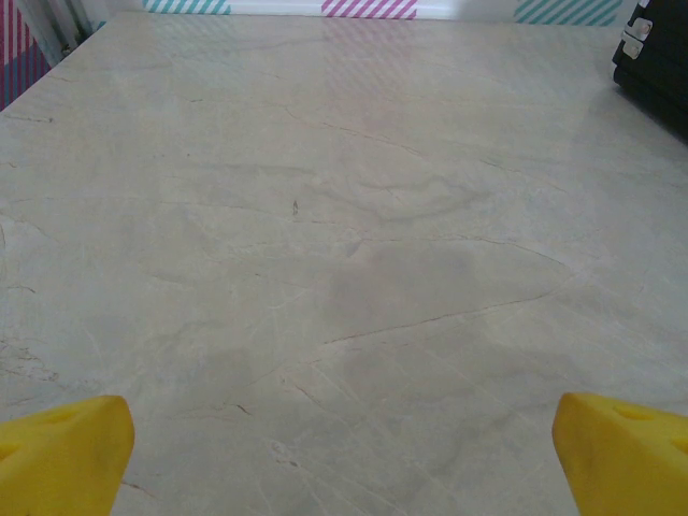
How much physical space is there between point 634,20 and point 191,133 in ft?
0.958

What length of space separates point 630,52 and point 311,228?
24.4 cm

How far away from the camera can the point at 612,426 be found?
0.075 m

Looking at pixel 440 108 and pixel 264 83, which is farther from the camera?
pixel 264 83

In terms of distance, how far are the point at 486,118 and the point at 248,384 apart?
0.225 m

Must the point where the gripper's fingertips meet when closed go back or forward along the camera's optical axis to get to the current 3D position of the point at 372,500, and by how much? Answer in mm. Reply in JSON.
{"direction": "forward", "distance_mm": 42}

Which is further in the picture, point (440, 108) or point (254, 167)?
point (440, 108)

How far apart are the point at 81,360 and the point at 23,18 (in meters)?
0.393

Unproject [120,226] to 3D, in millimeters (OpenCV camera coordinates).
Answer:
(-112, -17, 217)

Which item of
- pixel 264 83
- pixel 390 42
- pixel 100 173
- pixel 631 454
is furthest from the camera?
pixel 390 42

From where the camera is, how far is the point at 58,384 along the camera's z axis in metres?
0.162

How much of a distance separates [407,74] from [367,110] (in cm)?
5.9

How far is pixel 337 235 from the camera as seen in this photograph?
0.210 m

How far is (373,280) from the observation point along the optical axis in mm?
192

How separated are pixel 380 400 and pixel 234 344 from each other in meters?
0.062

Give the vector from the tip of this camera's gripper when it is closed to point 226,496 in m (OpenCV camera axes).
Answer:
(-0.037, 0.042, 0.043)

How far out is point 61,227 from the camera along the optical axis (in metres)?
0.217

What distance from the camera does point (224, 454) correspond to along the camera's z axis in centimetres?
14.4

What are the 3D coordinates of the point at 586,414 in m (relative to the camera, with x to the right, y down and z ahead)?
(0.049, 0.030, 0.082)

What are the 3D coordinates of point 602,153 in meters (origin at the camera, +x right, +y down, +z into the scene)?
(0.159, -0.064, 0.251)

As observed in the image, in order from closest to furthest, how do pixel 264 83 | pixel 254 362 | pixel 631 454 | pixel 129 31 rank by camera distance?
pixel 631 454, pixel 254 362, pixel 264 83, pixel 129 31

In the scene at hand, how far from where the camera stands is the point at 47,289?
0.627 ft

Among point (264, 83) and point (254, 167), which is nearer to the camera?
point (254, 167)

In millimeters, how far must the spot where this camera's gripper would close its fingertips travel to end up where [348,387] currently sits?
68

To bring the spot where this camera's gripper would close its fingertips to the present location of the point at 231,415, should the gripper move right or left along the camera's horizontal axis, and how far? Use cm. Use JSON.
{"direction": "left", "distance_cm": 3.9}

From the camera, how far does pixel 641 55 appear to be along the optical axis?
0.874 feet

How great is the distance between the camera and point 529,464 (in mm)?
140
